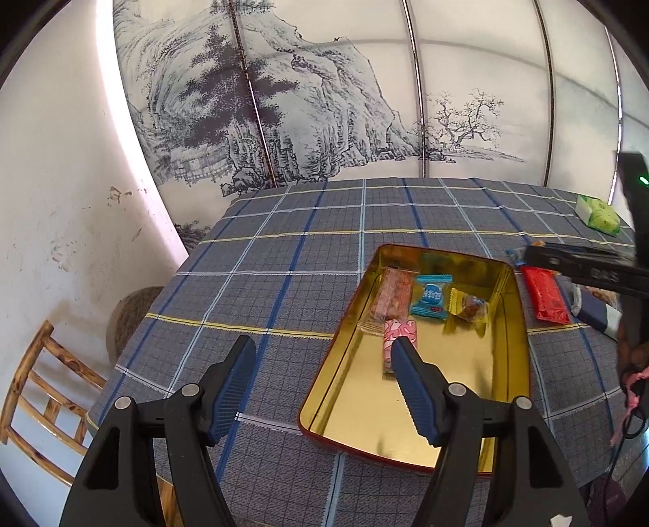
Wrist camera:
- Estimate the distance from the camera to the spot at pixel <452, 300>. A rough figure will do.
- Around 26 cm.
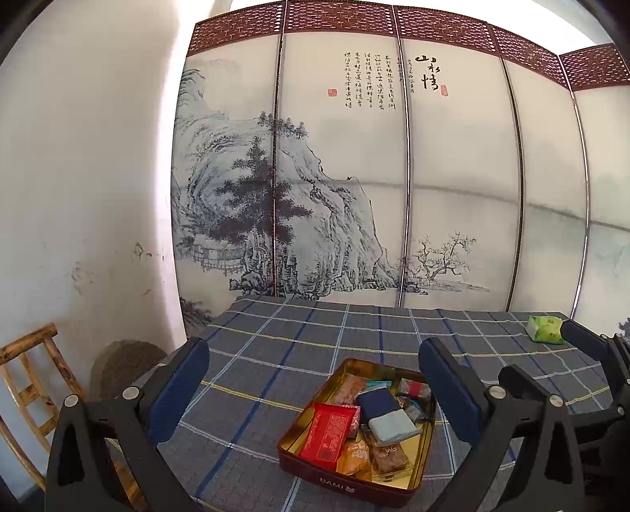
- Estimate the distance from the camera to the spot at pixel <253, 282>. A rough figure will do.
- Around 99 cm.
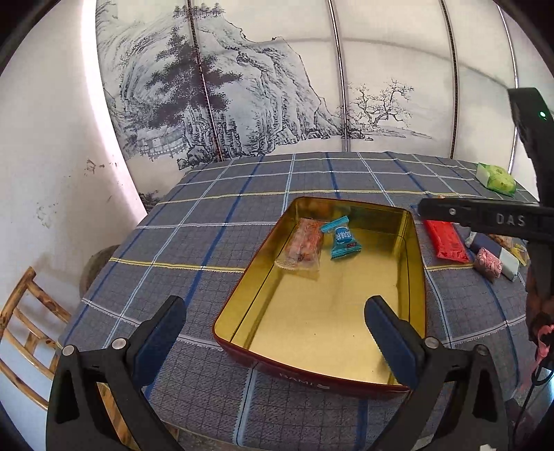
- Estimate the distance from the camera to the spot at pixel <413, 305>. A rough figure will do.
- Around 18 cm.
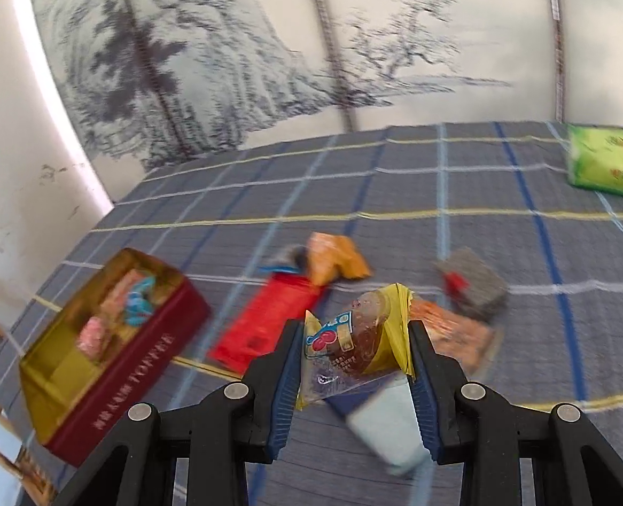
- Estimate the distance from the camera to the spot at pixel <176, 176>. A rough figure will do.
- Around 75 cm.
